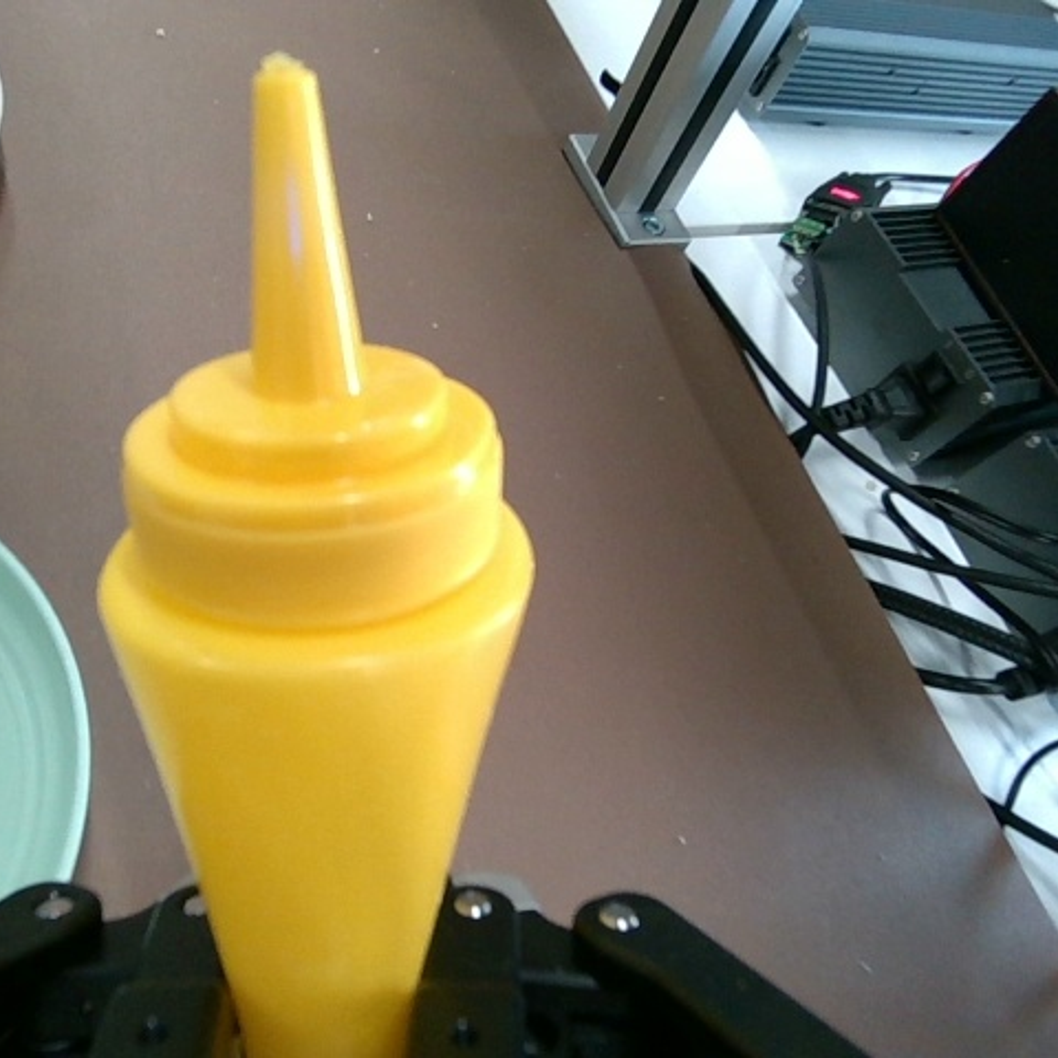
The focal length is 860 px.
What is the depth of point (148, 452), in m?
0.071
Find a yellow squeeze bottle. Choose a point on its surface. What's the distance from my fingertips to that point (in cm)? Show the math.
Where the fingertips would meet: at (373, 843), depth ≈ 16.4 cm
Yellow squeeze bottle: at (318, 574), depth ≈ 6.8 cm
Ahead = object depth - fingertip depth = 6.8 - 16.4 = -9.6 cm
Right of the fingertips ≈ 0.2 cm
Down from the fingertips ≈ -5.6 cm
Distance = sqrt(ahead^2 + right^2 + down^2) = sqrt((-9.6)^2 + 0.2^2 + (-5.6)^2) = 11.1 cm
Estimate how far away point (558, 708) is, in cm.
30.4
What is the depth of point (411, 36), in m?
0.477
